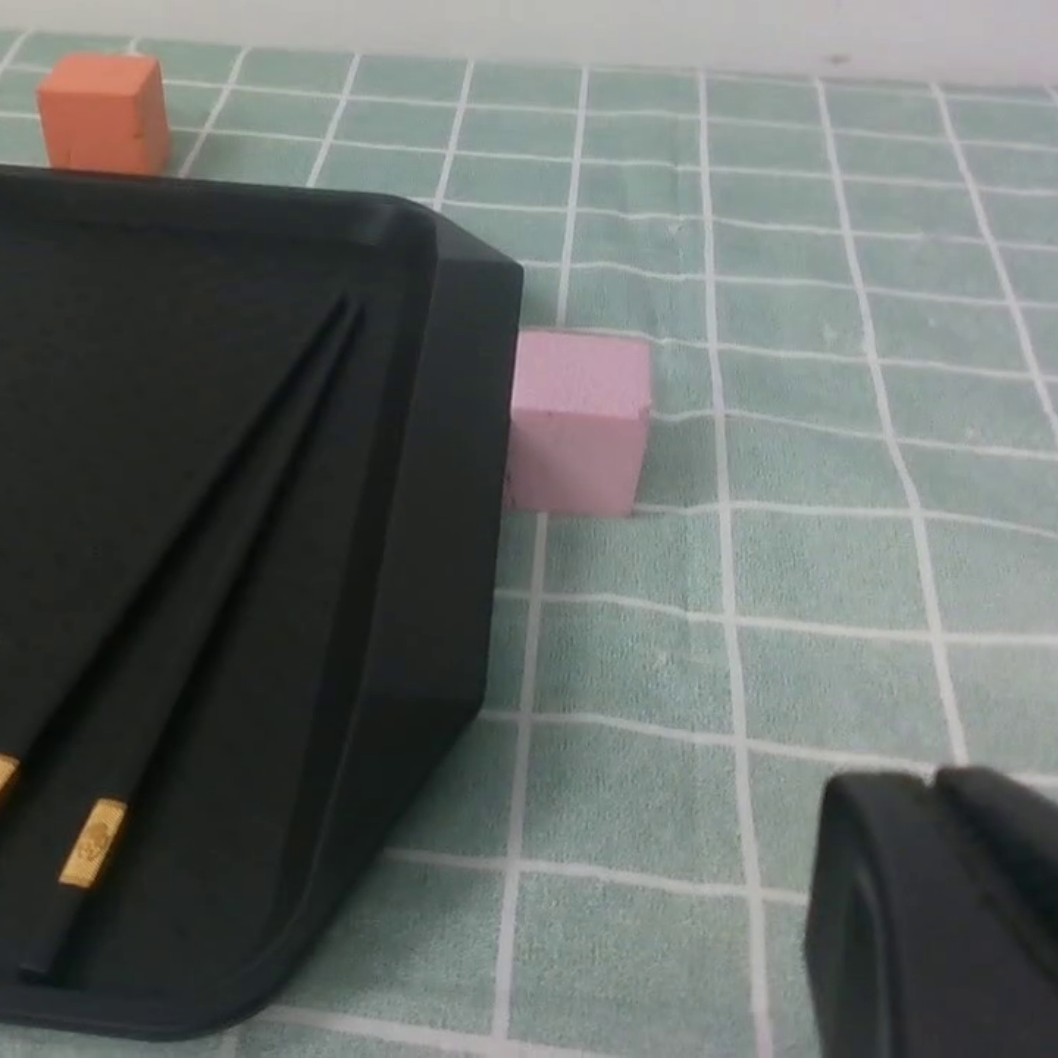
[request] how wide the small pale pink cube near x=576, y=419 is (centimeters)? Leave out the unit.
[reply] 3.2
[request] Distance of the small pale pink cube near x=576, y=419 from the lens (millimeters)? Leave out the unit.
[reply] 313
